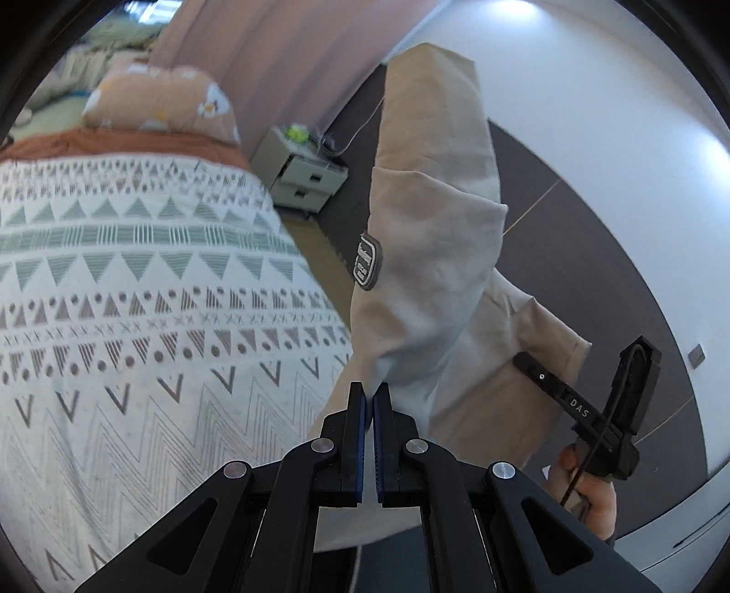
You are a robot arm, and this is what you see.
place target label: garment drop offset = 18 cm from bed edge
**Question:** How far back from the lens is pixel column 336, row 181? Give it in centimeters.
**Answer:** 147.3 cm

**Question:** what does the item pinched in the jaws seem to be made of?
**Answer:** soft woven fabric

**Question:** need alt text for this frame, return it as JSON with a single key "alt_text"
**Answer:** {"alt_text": "Black gripper jaws holding up a piece of beige cloth beside a bed with a patterned cover"}

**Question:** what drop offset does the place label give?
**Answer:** The label gives a drop offset of 18 cm.

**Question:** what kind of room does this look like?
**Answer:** It looks like a bedroom.

